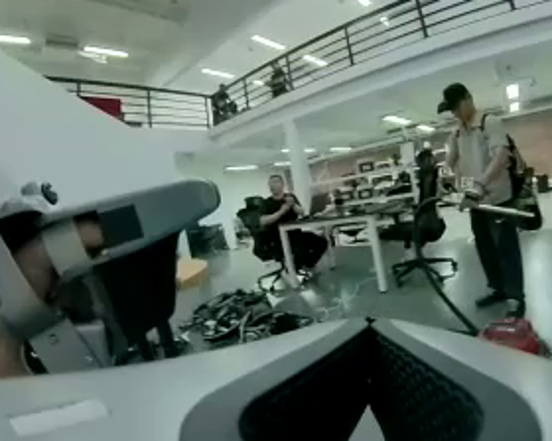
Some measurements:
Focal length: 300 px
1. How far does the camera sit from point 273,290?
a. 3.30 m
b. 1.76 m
a. 3.30 m
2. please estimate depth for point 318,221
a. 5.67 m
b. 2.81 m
b. 2.81 m
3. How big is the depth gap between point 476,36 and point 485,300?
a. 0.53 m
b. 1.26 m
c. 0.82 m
c. 0.82 m
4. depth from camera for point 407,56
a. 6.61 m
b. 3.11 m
b. 3.11 m
